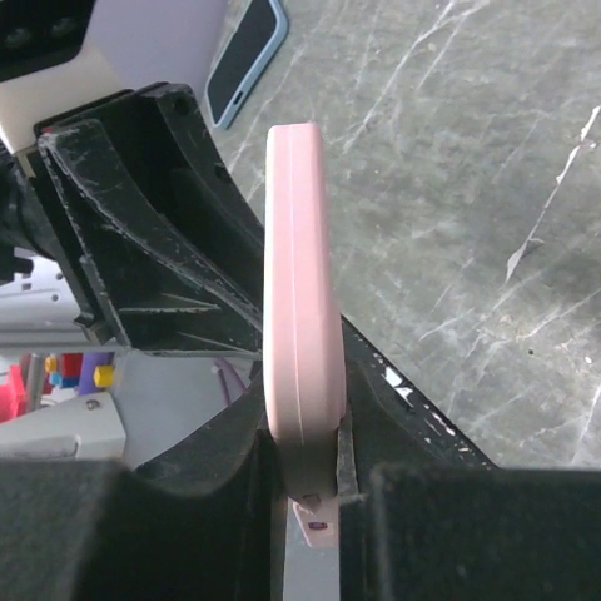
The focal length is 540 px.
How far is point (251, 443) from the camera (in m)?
0.085
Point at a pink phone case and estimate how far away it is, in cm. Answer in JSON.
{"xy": [301, 313], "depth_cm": 9.3}
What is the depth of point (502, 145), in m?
0.345
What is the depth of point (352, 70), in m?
0.462
